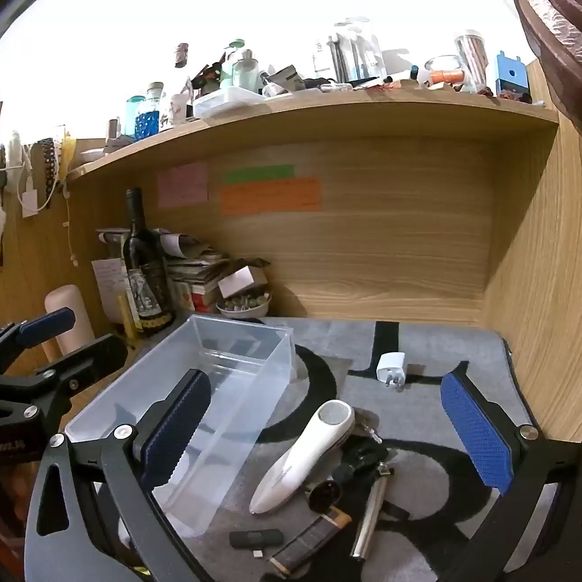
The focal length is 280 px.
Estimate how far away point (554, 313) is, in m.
0.235
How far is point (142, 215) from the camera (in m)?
0.381
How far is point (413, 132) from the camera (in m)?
0.358
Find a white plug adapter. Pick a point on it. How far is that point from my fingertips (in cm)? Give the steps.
Where the fingertips would meet: at (327, 373), depth: about 12.9 cm
White plug adapter: at (392, 362), depth: about 34.4 cm
Forward = object depth - fingertip depth = 34.4 - 12.9 = 21.5 cm
Right of the fingertips: about 8.7 cm
Down from the fingertips: about 4.8 cm
Straight-line distance = sqrt(forward^2 + right^2 + down^2) = sqrt(21.5^2 + 8.7^2 + 4.8^2) = 23.7 cm
